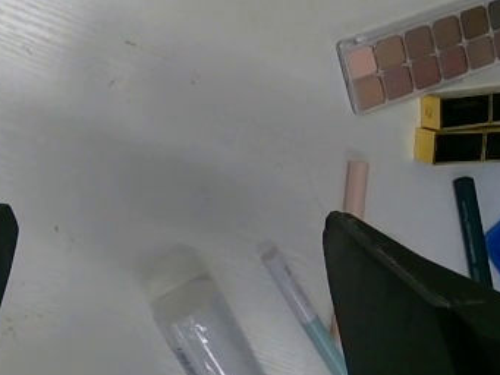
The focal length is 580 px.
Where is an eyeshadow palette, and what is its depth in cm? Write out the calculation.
Pixel: (405, 59)
Endpoints: (424, 14), (448, 83)
Size in pixels = √((448 − 424)² + (83 − 14)²) = 73 px
True size ≈ 4.9 cm
Distance from the camera = focal length × true size ÷ size in pixels = 580 × 4.9 ÷ 73 = 38.9 cm
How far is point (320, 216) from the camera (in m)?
0.39
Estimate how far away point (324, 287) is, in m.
0.40
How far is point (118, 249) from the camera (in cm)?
37.2
